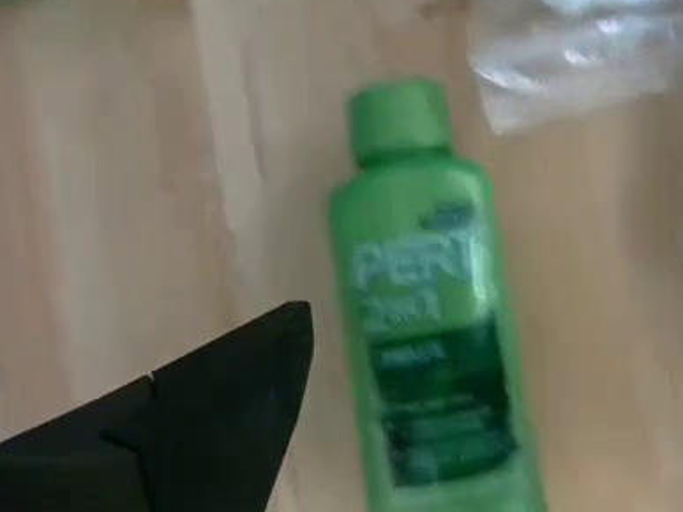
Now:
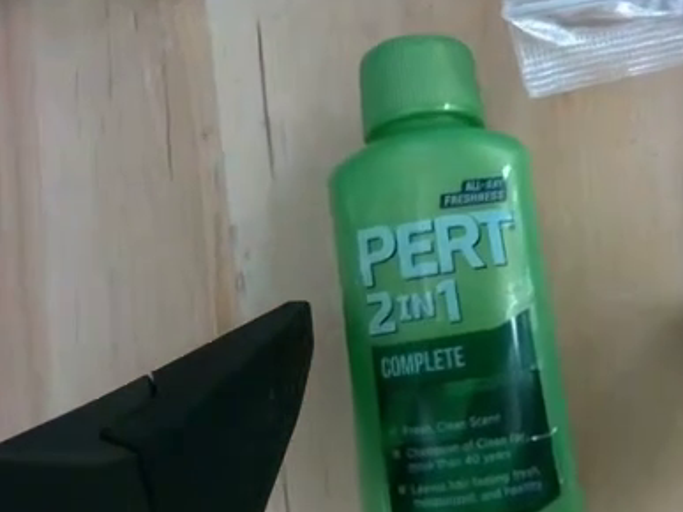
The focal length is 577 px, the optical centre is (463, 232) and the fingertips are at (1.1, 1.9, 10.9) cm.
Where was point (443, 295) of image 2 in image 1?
[424, 298]
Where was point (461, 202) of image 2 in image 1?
[437, 223]
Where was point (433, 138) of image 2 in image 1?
[414, 170]
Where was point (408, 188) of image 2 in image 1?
[394, 212]
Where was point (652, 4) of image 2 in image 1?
[592, 51]
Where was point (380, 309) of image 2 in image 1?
[373, 310]
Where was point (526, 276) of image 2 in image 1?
[490, 282]
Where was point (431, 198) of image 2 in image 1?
[413, 220]
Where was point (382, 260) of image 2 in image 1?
[374, 270]
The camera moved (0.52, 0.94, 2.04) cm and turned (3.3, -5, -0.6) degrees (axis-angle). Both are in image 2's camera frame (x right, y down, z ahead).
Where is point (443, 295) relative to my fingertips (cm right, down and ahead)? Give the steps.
Match in image 1: (424, 298)
Lens distortion: small
With the camera's turn undone = (424, 298) rotated by (-3.3, 5, 0.6) degrees = (473, 332)
Disparity in y = 332 − 295 = 37 px
Pixels from centre = 332 − 232 = 100 px
Depth = (focal length × move down − pixels from centre × move ahead) ÷ disparity = (577 × 0.94 − 100 × 2.04) ÷ 37 = (542.38 − 204) ÷ 37 = 338.38 ÷ 37 = 9.1 cm
Right of the camera = (x − centre x) × depth ÷ focal length = (443 − 463) × 9.1 ÷ 577 = -0.3 cm
Down from the camera = (y − centre y) × depth ÷ focal length = (295 − 232) × 9.1 ÷ 577 = 1.0 cm
Offset = (right, down, depth) − fingertips = (-0.3, 1.0, 9.1) − (1.1, 1.9, 10.9) = (-1.4, -0.9, -1.8) cm
Would closing now pinch that exact spot? maybe
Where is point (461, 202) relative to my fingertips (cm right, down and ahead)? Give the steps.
Match in image 1: (437, 223)
Lens distortion: small
With the camera's turn undone = (437, 223) rotated by (-3.3, 5, 0.6) degrees = (487, 256)
Disparity in y = 256 − 202 = 54 px
Pixels from centre = 256 − 232 = 24 px
Depth = (focal length × move down − pixels from centre × move ahead) ÷ disparity = (577 × 0.94 − 24 × 2.04) ÷ 54 = (542.38 − 48.96) ÷ 54 = 493.42 ÷ 54 = 9.1 cm
Right of the camera = (x − centre x) × depth ÷ focal length = (461 − 463) × 9.1 ÷ 577 = 0.0 cm
Down from the camera = (y − centre y) × depth ÷ focal length = (202 − 232) × 9.1 ÷ 577 = -0.5 cm
Offset = (right, down, depth) − fingertips = (0.0, -0.5, 9.1) − (1.1, 1.9, 10.9) = (-1.1, -2.4, -1.8) cm
Would closing now pinch that exact spot? no
